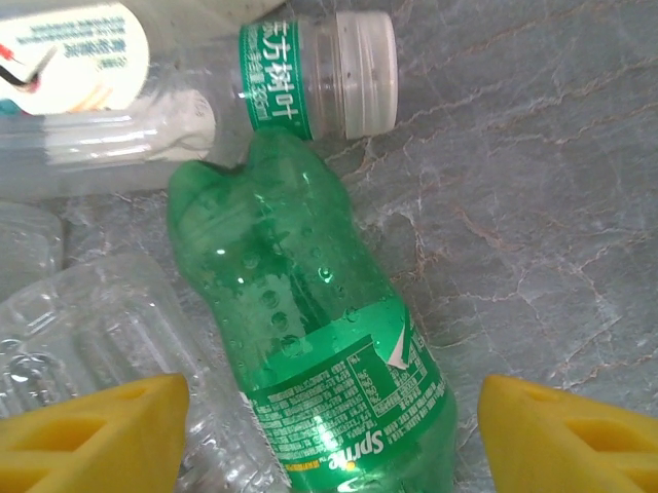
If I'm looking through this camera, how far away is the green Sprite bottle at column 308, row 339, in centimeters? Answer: 10.8 centimeters
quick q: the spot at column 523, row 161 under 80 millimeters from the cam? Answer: Nope
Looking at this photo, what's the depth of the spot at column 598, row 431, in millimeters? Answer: 71 millimeters
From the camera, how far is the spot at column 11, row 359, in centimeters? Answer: 12.5 centimeters
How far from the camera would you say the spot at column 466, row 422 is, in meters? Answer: 0.160 meters
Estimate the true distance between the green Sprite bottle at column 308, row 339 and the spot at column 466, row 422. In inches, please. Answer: 3.6 inches
